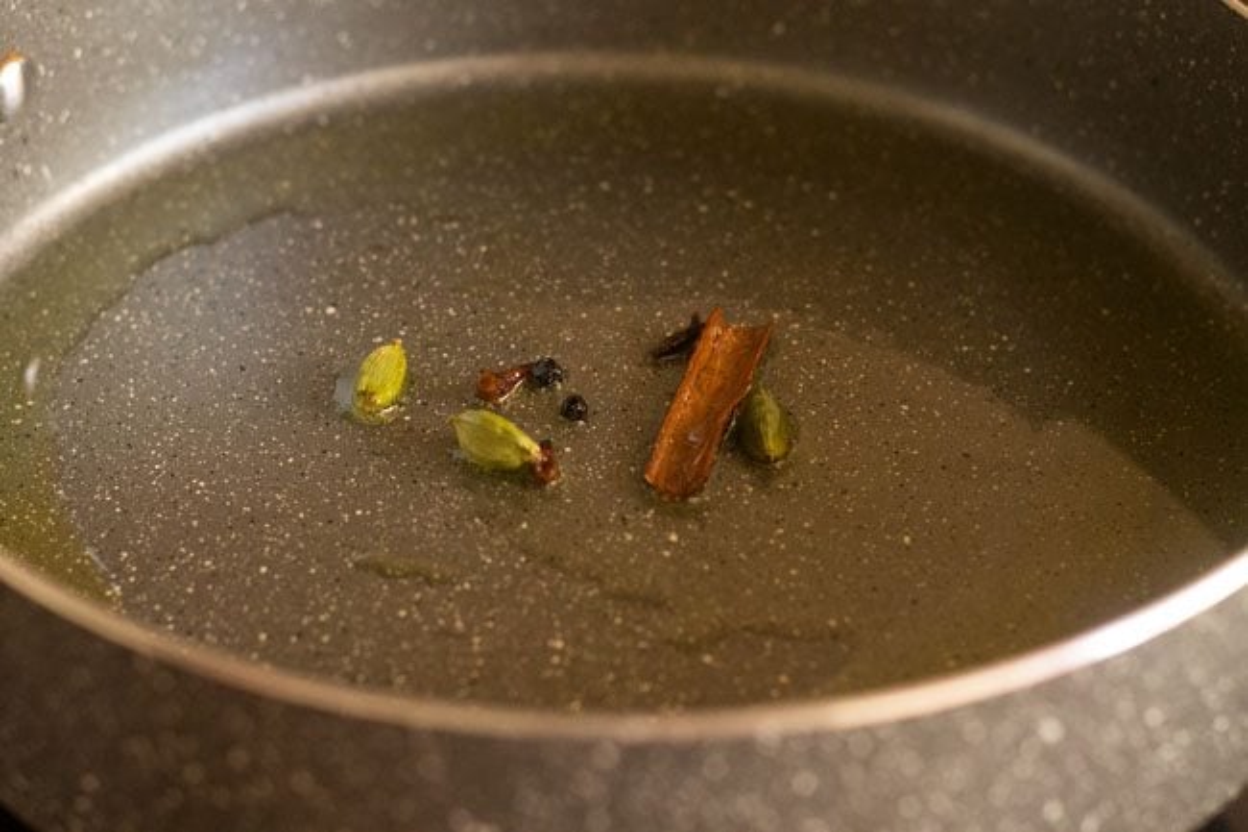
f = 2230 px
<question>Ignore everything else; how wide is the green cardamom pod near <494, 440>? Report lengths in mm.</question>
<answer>9</answer>
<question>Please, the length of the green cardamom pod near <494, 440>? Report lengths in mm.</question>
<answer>15</answer>
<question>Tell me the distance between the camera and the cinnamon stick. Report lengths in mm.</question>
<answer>356</answer>
